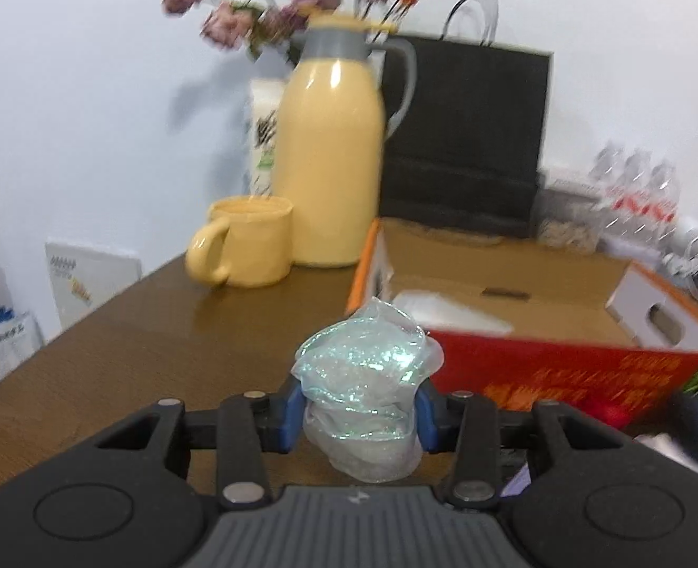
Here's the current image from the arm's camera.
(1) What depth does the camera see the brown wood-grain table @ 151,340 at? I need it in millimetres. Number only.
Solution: 304
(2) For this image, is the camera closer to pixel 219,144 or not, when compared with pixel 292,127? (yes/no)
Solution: no
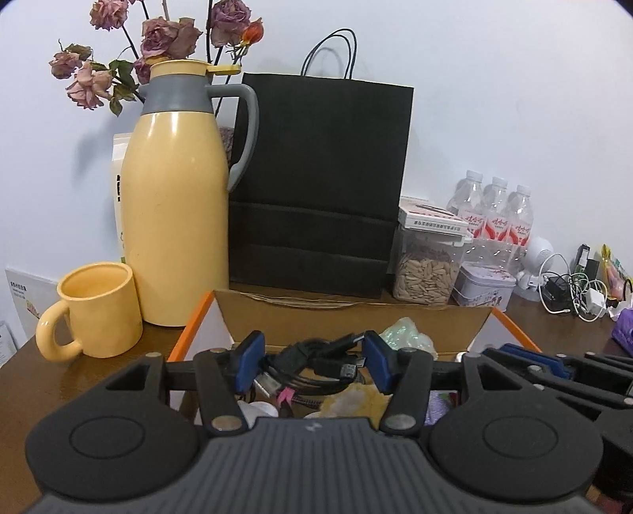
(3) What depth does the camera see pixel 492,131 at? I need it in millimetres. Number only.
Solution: 460
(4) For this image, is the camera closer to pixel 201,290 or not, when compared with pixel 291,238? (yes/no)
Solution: yes
